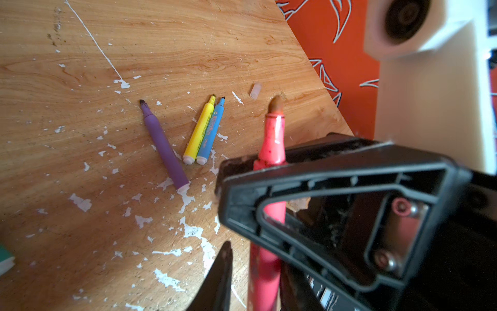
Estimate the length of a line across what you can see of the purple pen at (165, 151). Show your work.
Actual span ≈ 12.0 cm
Edges: (141, 99), (183, 187)
Apparent span = √((183 - 141)² + (187 - 99)²) = 98 px
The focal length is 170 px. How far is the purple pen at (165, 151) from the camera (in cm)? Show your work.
Distance = focal length · actual span / apparent span = 170 · 12.0 / 98 = 20.8 cm
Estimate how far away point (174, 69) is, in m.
0.278
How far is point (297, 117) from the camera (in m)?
0.420
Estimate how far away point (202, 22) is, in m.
0.356
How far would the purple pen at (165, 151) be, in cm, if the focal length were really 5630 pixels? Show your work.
Distance = focal length · actual span / apparent span = 5630 · 12.0 / 98 = 689.4 cm
